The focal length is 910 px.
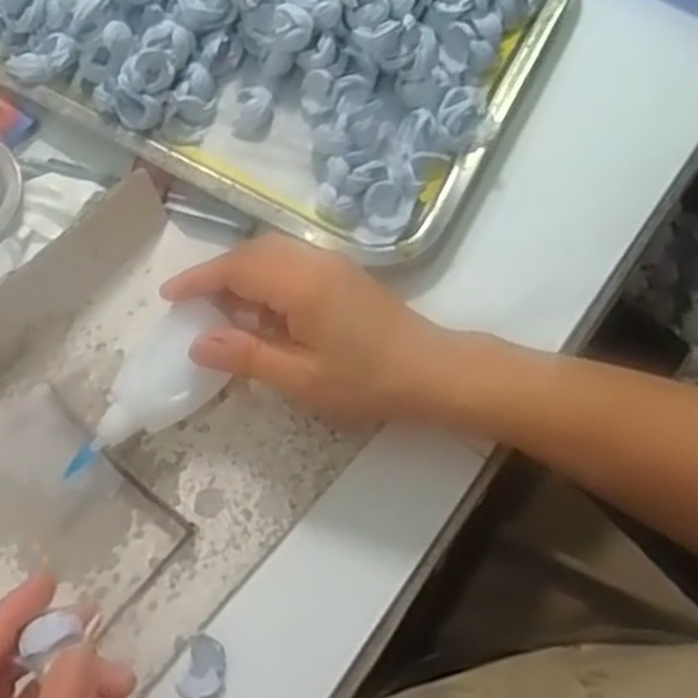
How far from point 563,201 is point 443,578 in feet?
0.72

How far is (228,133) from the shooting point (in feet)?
1.67

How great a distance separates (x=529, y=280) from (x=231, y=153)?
17.7 cm

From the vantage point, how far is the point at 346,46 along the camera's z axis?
51.3 cm

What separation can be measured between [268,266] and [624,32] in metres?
0.29

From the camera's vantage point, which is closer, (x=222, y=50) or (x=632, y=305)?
(x=222, y=50)

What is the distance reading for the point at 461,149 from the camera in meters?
0.49

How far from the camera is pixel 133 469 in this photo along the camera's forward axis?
445 millimetres

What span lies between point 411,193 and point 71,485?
0.769ft

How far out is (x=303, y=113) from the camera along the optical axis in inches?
20.12

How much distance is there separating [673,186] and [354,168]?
17.9cm

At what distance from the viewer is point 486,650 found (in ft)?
1.78

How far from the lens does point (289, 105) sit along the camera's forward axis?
518 millimetres

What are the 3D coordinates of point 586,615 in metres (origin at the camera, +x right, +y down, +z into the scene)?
(0.126, 0.143, 0.557)

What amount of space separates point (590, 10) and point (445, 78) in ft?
0.36

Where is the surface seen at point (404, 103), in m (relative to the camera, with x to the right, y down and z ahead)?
(0.030, -0.141, 0.514)

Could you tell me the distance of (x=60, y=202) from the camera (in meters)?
0.47

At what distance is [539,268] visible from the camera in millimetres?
510

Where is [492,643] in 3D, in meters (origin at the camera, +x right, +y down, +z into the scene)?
(0.074, 0.157, 0.544)
